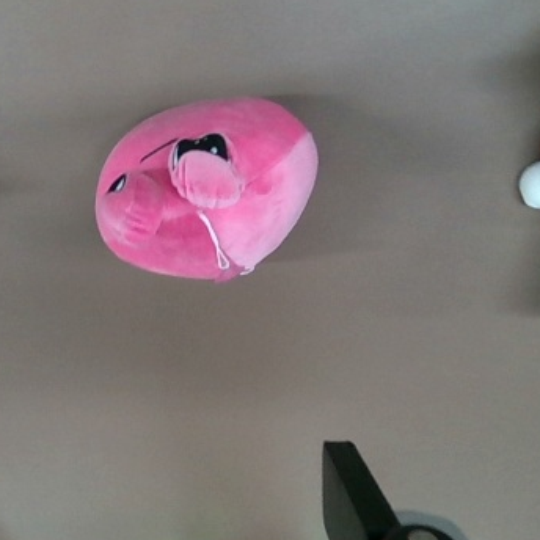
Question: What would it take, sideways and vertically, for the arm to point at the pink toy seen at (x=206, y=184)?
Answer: Right by 1.1 in, up by 2.5 in

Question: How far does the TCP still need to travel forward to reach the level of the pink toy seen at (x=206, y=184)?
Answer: 9.0 in

